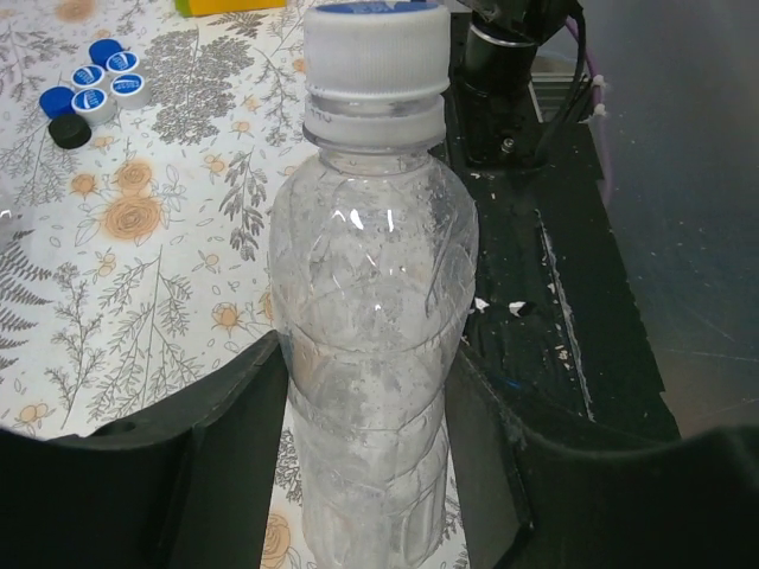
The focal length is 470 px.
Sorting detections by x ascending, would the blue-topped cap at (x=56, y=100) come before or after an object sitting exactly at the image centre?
before
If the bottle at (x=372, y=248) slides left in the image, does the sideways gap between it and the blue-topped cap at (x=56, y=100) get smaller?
yes
